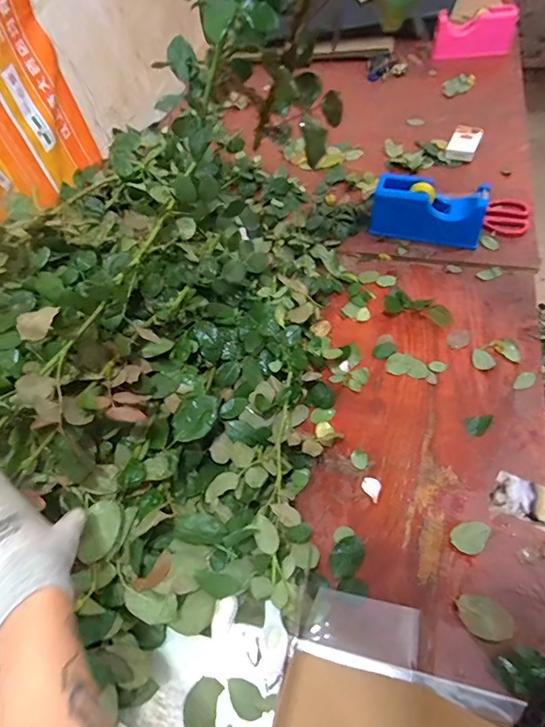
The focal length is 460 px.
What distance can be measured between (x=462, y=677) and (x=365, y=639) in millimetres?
106

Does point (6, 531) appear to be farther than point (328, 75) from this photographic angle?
No

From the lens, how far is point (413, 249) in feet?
2.876

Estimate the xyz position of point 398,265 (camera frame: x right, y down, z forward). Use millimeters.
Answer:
(243, -188, 874)

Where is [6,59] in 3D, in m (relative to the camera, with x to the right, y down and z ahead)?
(-0.474, -0.541, 0.815)

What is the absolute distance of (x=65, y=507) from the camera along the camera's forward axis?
538mm

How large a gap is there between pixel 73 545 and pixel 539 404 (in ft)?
2.118

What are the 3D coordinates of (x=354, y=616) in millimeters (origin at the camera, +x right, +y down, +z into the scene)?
(96, 295, 529)

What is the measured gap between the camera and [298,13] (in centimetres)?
45.8

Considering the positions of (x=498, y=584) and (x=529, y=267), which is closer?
(x=498, y=584)

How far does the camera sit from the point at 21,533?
1.328 feet

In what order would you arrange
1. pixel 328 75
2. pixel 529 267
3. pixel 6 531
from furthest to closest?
1. pixel 328 75
2. pixel 529 267
3. pixel 6 531

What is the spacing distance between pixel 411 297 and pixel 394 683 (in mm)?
582

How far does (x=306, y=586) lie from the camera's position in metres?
0.555

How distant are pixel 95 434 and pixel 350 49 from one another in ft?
4.601

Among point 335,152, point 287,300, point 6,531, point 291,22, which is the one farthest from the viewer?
point 335,152

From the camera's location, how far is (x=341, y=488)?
635mm

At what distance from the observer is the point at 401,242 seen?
34.95 inches

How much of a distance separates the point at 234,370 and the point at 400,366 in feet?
0.874

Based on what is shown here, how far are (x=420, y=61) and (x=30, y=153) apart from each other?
3.962 ft

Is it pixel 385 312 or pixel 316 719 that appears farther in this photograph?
pixel 385 312

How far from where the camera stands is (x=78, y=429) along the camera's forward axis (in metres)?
0.546

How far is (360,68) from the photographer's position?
1.344 m
